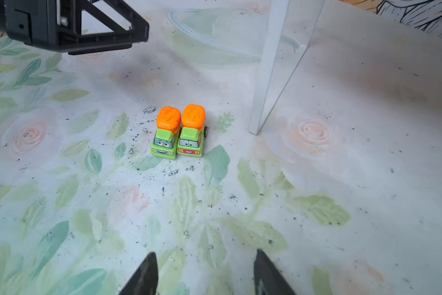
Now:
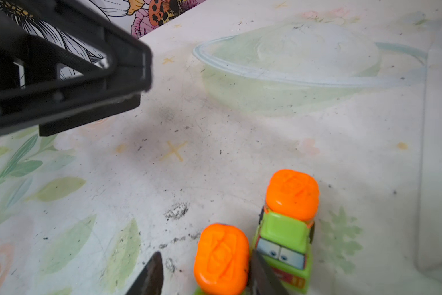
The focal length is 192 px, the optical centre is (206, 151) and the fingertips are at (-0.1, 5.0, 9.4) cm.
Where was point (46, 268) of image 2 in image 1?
[72, 131]
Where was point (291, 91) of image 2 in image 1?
[225, 55]
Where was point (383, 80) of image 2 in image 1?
[273, 57]
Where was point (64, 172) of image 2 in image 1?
[72, 86]
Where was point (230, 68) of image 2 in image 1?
[192, 34]
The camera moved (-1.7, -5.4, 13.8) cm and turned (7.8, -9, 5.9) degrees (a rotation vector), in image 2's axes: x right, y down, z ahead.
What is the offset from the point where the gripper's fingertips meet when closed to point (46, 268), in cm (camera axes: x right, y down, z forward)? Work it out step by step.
Match in image 1: (72, 131)
Lens distortion: small, but non-square pixels can throw off triangulation
Depth by eye ≈ 14.5 cm
Right of the camera ≈ -12.1 cm
Down from the camera ≈ 8.2 cm
From the fingertips = (right, down, depth) - fingertips = (-12.1, 8.2, 14.5) - (-0.1, 5.0, 9.4) = (-12.0, 3.2, 5.1) cm
Between the fingers? no
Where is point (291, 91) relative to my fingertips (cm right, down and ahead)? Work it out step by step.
Match in image 1: (225, 55)
Lens distortion: small
Without the rotation = (225, 55) rotated by (-7.8, 9, -5.9) degrees = (246, 81)
Disparity in x = 246 - 291 = -45 px
Pixels from centre = 246 - 206 = 40 px
Depth = (focal length × move right - pixels from centre × move ahead) / disparity = (192 × (-1.7) - 40 × 13.8) / (-45) = (-326.4 - 552) / (-45) = -878.4 / (-45) = 19.5 cm
Right of the camera ≈ 8.7 cm
Down from the camera ≈ -5.7 cm
From the fingertips = (right, down, depth) - fingertips = (8.7, -5.7, 19.5) - (-0.1, 5.0, 9.4) = (8.8, -10.7, 10.1) cm
Between the fingers? no
